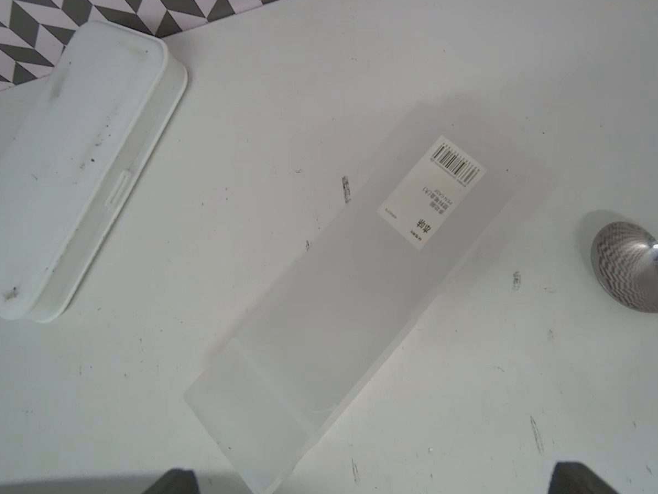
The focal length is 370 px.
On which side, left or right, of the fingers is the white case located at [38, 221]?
Left.
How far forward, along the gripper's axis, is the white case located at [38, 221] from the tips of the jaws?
0.169 m.
